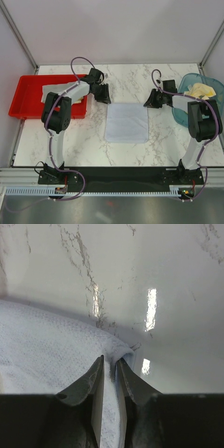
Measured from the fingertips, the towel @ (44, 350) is 0.111 metres away.
